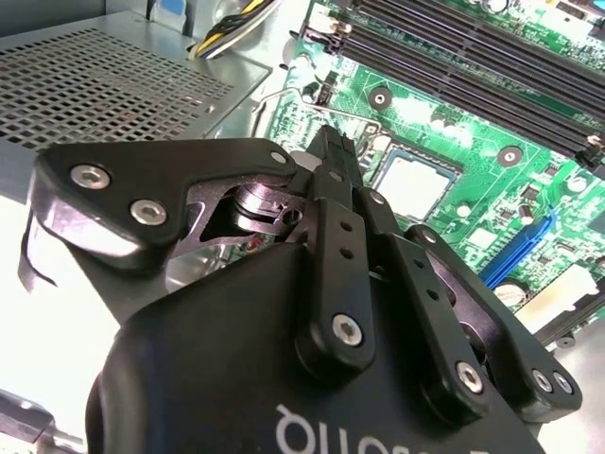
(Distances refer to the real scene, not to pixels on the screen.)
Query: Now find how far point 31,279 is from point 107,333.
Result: 2.9 cm
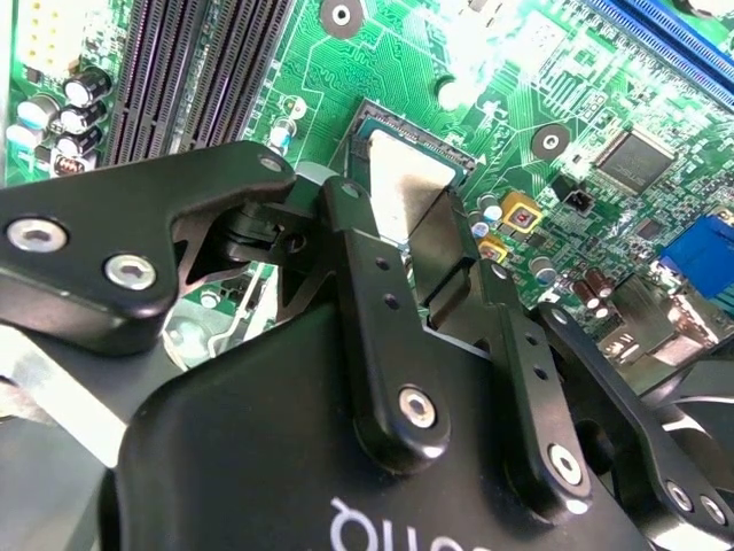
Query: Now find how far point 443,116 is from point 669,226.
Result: 9.6 cm
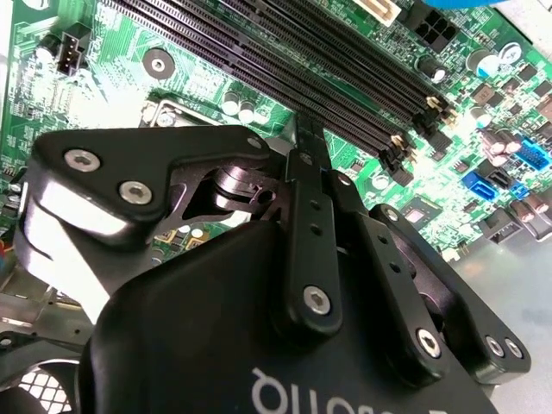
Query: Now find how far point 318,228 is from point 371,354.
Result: 3.3 cm
